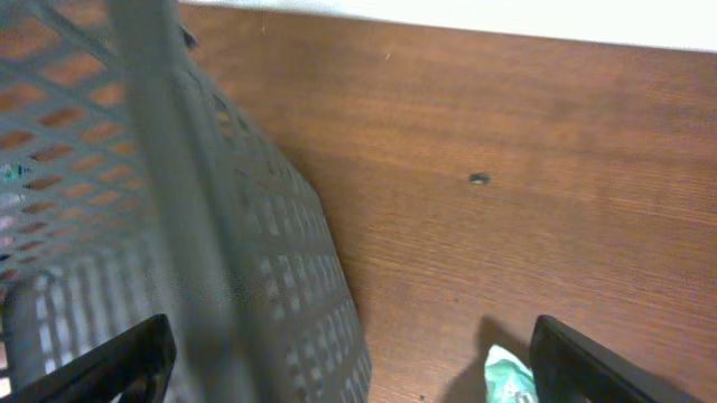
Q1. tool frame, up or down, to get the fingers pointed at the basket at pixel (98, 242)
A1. Go down.

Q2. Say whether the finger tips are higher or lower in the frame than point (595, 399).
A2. In the frame, the finger tips appear higher than point (595, 399).

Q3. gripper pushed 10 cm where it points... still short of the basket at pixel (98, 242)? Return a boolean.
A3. True

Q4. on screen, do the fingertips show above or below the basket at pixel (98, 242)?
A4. The fingertips appear below the basket at pixel (98, 242) in the 2D image.

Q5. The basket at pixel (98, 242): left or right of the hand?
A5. Left for the basket at pixel (98, 242).

